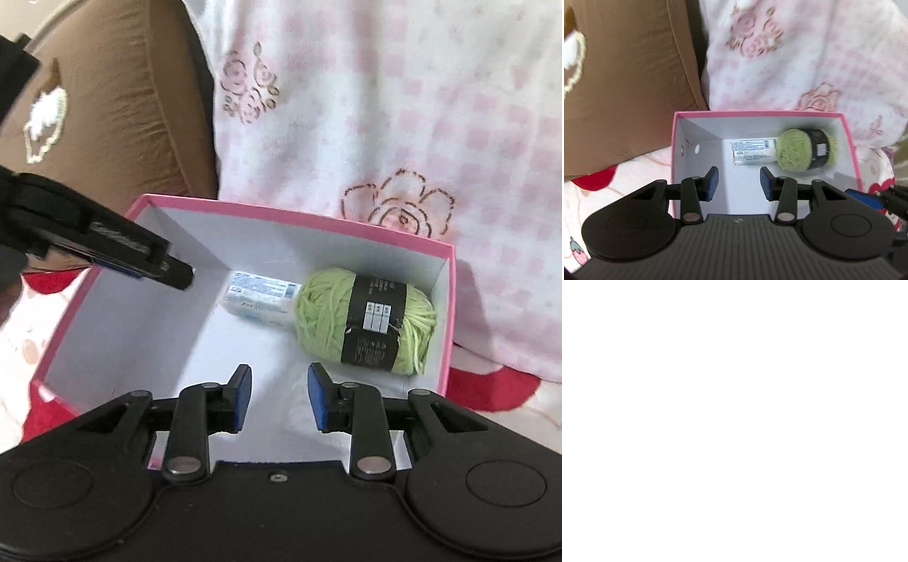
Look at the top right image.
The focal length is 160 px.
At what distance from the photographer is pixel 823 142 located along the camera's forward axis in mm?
247

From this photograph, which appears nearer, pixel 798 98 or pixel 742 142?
pixel 798 98

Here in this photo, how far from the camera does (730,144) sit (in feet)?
0.951

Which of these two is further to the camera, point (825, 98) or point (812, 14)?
point (825, 98)

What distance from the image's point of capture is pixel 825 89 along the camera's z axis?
0.757 feet

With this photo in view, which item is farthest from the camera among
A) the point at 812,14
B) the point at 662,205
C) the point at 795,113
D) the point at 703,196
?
the point at 795,113

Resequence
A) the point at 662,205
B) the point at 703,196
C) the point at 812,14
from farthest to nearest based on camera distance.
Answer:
the point at 812,14, the point at 703,196, the point at 662,205

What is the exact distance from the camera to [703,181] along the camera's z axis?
0.345ft

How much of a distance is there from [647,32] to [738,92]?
14.9 cm

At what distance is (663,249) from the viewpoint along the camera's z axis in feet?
0.130

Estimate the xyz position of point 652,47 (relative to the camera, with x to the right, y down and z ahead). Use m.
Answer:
(-0.096, -0.095, 0.144)

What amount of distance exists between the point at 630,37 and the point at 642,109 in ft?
0.309

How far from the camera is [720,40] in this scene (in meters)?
0.181

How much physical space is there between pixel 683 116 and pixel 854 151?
0.269m

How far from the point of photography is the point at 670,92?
0.193m

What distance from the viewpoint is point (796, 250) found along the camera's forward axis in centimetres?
4.0

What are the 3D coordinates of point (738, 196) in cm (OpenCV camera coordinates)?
(0.2, 10.9, 26.1)

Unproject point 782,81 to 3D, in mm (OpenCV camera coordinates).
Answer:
(65, -74, 219)

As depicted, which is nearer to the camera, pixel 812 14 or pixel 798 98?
pixel 812 14

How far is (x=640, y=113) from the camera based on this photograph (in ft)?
0.610

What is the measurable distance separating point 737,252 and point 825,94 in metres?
0.266

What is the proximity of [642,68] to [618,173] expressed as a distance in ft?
0.673

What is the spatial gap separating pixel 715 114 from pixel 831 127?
21.8 cm
